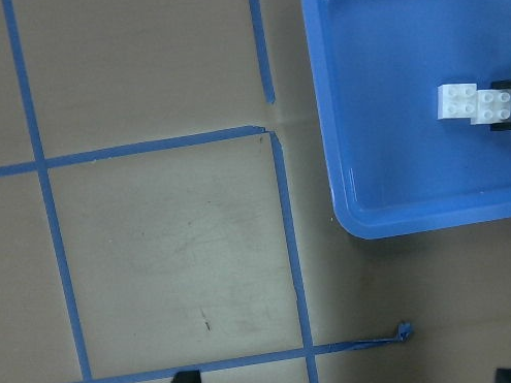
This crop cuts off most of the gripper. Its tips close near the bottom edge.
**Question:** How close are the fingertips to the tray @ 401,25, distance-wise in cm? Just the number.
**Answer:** 39.7

